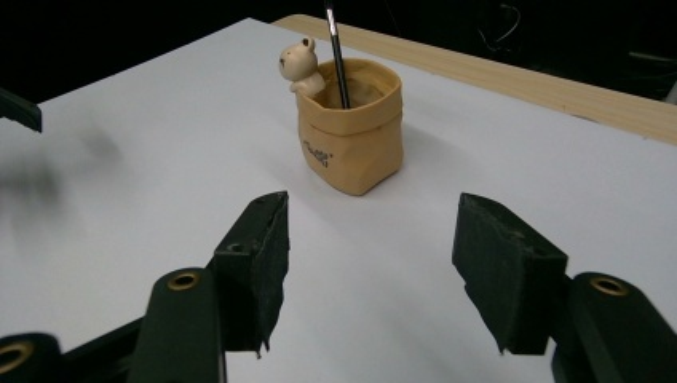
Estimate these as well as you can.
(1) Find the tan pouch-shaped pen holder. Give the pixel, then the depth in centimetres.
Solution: 352,133, 22.6 cm
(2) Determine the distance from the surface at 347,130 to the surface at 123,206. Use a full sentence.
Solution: The distance from the surface at 347,130 to the surface at 123,206 is 21.5 cm.
